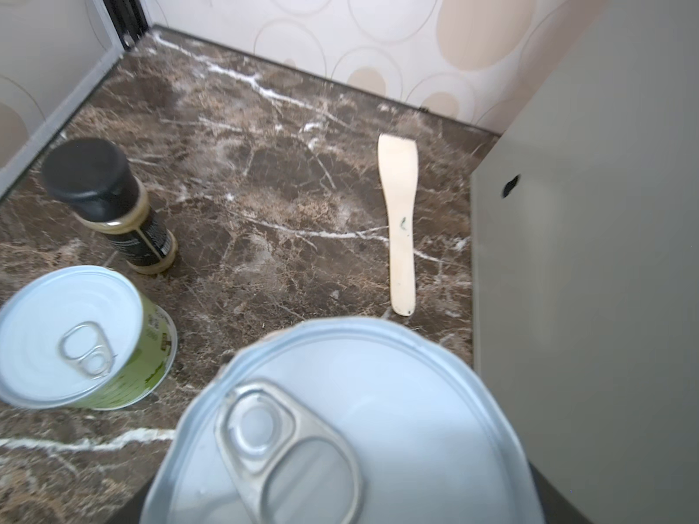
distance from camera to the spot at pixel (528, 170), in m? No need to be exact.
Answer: 0.26 metres
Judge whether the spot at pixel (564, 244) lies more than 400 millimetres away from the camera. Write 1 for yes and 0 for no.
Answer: 0
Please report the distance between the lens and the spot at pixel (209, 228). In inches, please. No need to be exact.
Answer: 11 inches
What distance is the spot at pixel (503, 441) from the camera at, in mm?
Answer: 65 millimetres
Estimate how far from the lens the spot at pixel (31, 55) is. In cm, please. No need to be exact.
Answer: 30 centimetres
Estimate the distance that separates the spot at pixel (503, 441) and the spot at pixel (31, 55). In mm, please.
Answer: 492 millimetres
